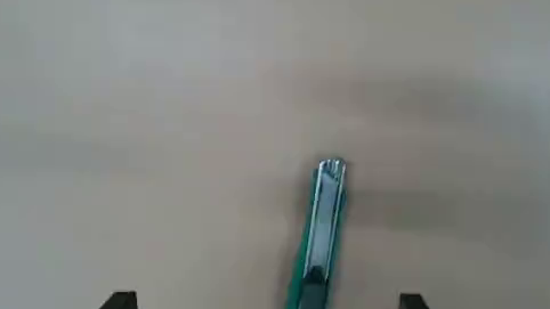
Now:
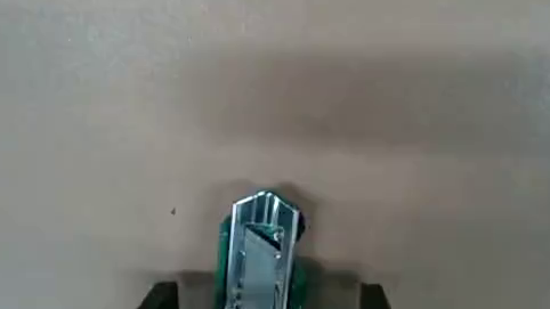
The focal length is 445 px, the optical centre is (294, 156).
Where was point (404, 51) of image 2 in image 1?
[387, 107]
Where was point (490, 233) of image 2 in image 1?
[421, 180]
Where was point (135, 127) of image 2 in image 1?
[279, 134]
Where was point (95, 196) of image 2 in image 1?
[260, 162]
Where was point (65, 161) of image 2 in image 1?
[249, 147]
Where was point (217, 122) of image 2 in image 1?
[313, 133]
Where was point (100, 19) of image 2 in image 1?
[269, 92]
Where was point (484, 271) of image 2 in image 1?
[419, 196]
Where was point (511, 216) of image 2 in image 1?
[430, 173]
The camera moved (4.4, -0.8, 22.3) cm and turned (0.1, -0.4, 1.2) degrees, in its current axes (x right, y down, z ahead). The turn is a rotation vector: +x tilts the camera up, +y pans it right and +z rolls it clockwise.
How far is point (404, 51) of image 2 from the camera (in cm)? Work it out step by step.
In image 1: (387, 107)
Lens distortion: small
With the camera's turn undone = (387, 107) rotated by (-0.1, 0.4, -1.2) degrees = (389, 106)
Shift in y = 106 - 51 = 55 px
Pixels from centre = 106 - 156 = -50 px
Depth = (focal length · move down - pixels from centre · move ahead) / shift = (445 · (-0.8) - (-50) · 22.3) / 55 = (-356 - (-1115)) / 55 = 759 / 55 = 13.8 cm
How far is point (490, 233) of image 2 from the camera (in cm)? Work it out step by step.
In image 1: (421, 180)
Lens distortion: small
With the camera's turn undone = (421, 180) rotated by (-0.1, 0.4, -1.2) degrees = (425, 178)
Shift in x = 425 - 490 = -65 px
Pixels from centre = 425 - 294 = 131 px
Depth = (focal length · move right - pixels from centre · move ahead) / shift = (445 · 4.4 - 131 · 22.3) / (-65) = (1958 - 2921.3) / (-65) = -963.3 / (-65) = 14.8 cm
